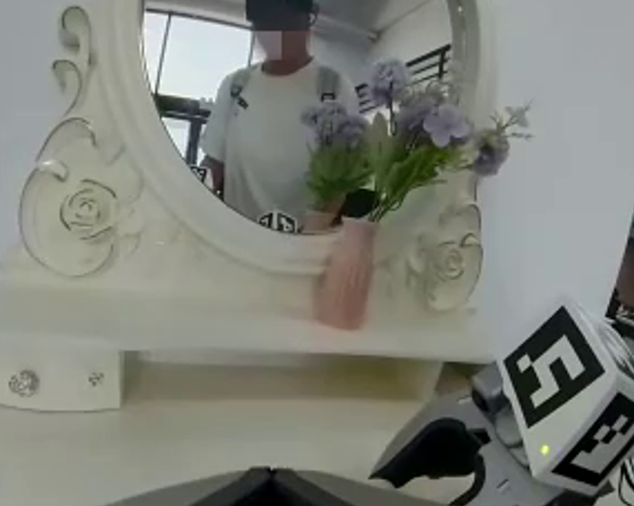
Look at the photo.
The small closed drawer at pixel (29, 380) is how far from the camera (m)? 0.225 m
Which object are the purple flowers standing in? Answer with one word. Vase
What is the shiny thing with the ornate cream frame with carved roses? It is a mirror.
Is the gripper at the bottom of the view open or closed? I can't tell for sure
